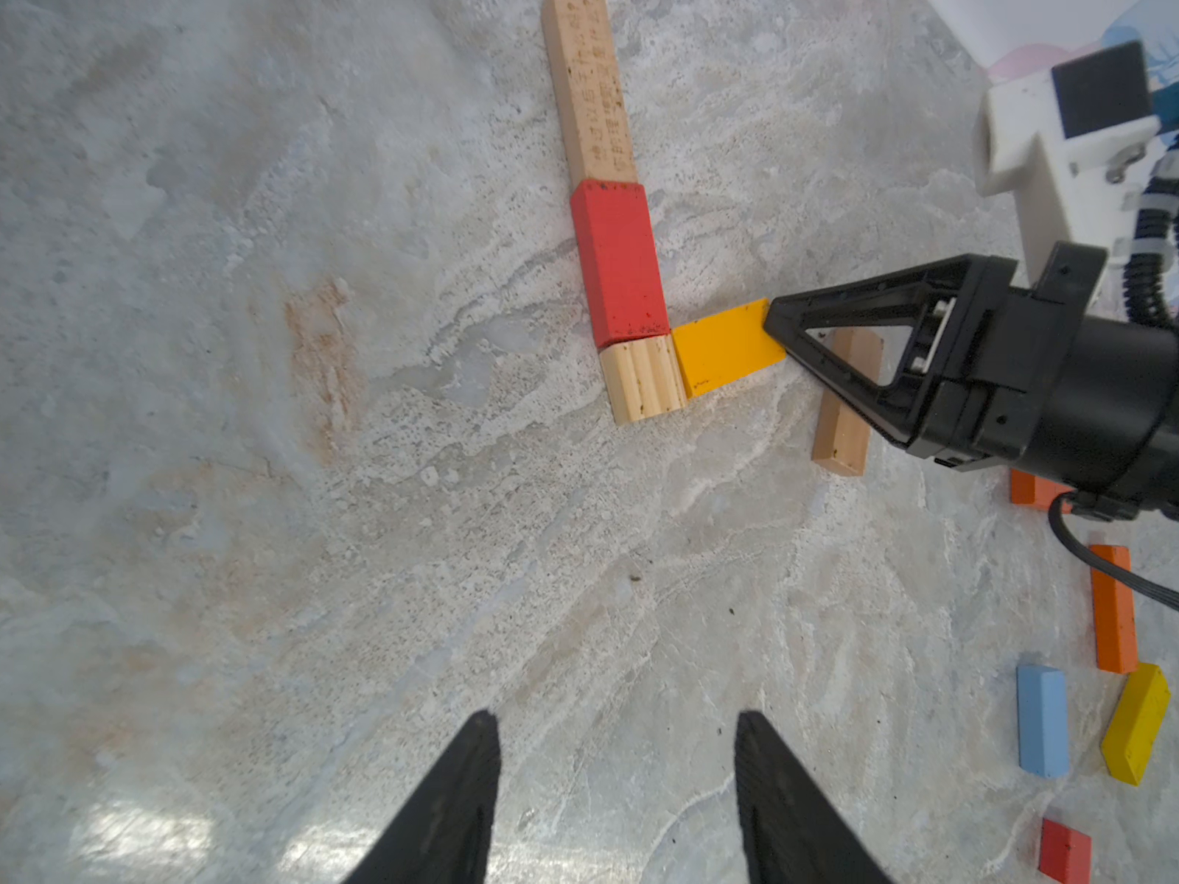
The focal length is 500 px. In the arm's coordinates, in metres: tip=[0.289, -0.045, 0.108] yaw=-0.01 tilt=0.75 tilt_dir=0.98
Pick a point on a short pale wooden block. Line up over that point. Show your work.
Short pale wooden block: pixel (641, 379)
Going straight down, the gripper lands at: (499, 632)
Gap right in the image ≈ 0.050 m
Gap up in the image ≈ 0.092 m
Image right, in the arm's axes = (cos(yaw), sin(yaw)) = (cos(-0.01), sin(-0.01)) = (1.000, -0.010)
Image up, in the arm's axes = (-sin(yaw), cos(yaw)) = (0.010, 1.000)
Move = gap right · image right + gap up · image up = 0.050 · (1.000, -0.010) + 0.092 · (0.010, 1.000) = (0.051, 0.091) m
Goal = tip + move = (0.289, -0.045) + (0.051, 0.091) = (0.340, 0.046) m
Distance to move = √(0.051² + 0.091²) = 0.104 m
Lined up before the move (within 0.02 m)? 0.104 ≥ 0.02, so no
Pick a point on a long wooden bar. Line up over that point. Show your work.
Long wooden bar: pixel (589, 92)
Going straight down, the gripper lands at: (499, 632)
Gap right in the image ≈ 0.025 m
Gap up in the image ≈ 0.199 m
Image right, in the arm's axes = (cos(yaw), sin(yaw)) = (cos(-0.01), sin(-0.01)) = (1.000, -0.010)
Image up, in the arm's axes = (-sin(yaw), cos(yaw)) = (0.010, 1.000)
Move = gap right · image right + gap up · image up = 0.025 · (1.000, -0.010) + 0.199 · (0.010, 1.000) = (0.027, 0.199) m
Goal = tip + move = (0.289, -0.045) + (0.027, 0.199) = (0.316, 0.154) m
Distance to move = √(0.027² + 0.199²) = 0.201 m
Lined up before the move (within 0.02 m)? 0.201 ≥ 0.02, so no
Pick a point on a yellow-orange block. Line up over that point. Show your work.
Yellow-orange block: pixel (727, 348)
Going straight down, the gripper lands at: (499, 632)
Gap right in the image ≈ 0.094 m
Gap up in the image ≈ 0.110 m
Image right, in the arm's axes = (cos(yaw), sin(yaw)) = (cos(-0.01), sin(-0.01)) = (1.000, -0.010)
Image up, in the arm's axes = (-sin(yaw), cos(yaw)) = (0.010, 1.000)
Move = gap right · image right + gap up · image up = 0.094 · (1.000, -0.010) + 0.110 · (0.010, 1.000) = (0.095, 0.109) m
Goal = tip + move = (0.289, -0.045) + (0.095, 0.109) = (0.384, 0.064) m
Distance to move = √(0.095² + 0.109²) = 0.145 m
Lined up before the move (within 0.02 m)? 0.145 ≥ 0.02, so no
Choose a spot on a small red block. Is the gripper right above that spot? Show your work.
Small red block: pixel (1064, 849)
Going straight down, the gripper lands at: (499, 632)
Gap right in the image ≈ 0.368 m
Gap up in the image ≈ -0.158 m
Image right, in the arm's axes = (cos(yaw), sin(yaw)) = (cos(-0.01), sin(-0.01)) = (1.000, -0.010)
Image up, in the arm's axes = (-sin(yaw), cos(yaw)) = (0.010, 1.000)
Move = gap right · image right + gap up · image up = 0.368 · (1.000, -0.010) + (-0.158) · (0.010, 1.000) = (0.366, -0.162) m
Goal = tip + move = (0.289, -0.045) + (0.366, -0.162) = (0.655, -0.207) m
Distance to move = √(0.366² + (-0.162)²) = 0.400 m
Lined up (within 0.02 m)? 0.400 ≥ 0.02, so no
